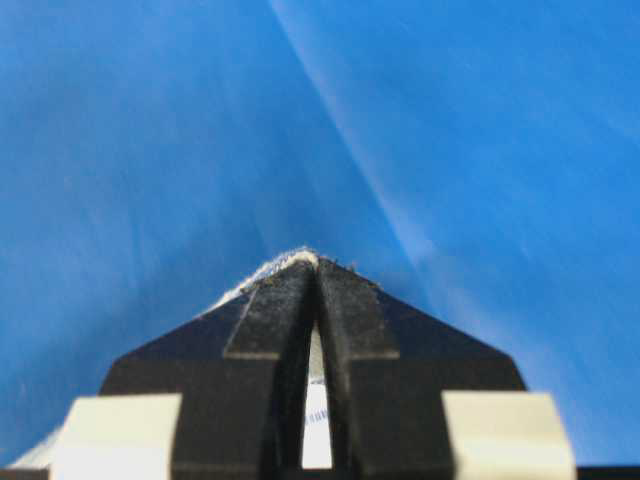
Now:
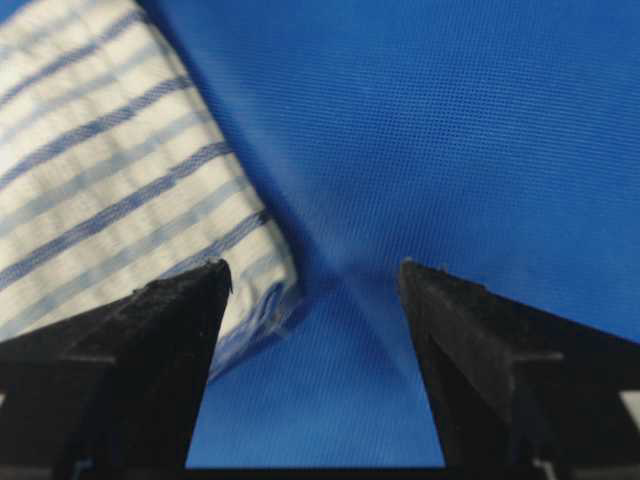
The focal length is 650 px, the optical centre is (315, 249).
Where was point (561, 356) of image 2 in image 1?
on the gripper
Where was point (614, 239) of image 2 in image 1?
out of view
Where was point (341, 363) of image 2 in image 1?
out of view
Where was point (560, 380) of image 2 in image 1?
on the gripper
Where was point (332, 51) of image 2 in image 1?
[497, 222]
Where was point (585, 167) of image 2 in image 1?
out of view
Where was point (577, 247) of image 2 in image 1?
out of view
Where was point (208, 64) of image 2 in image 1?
[393, 220]
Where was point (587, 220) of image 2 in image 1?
out of view
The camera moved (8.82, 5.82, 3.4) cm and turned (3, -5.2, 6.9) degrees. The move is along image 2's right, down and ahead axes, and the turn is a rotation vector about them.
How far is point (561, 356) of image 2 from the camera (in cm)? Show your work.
Same point in image 1: it moves with the camera, so can't triangulate
Estimated depth ≈ 8.4 cm
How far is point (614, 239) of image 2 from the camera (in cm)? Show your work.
Same point in image 1: out of view, so can't triangulate
Estimated depth ≈ 20.1 cm
